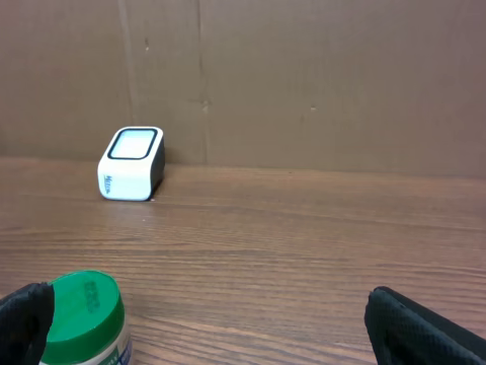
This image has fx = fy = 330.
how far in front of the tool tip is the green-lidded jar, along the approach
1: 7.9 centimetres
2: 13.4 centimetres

1

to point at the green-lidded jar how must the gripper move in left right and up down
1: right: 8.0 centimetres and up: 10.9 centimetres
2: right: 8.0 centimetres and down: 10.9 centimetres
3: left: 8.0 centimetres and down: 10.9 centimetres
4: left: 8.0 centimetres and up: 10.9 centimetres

3

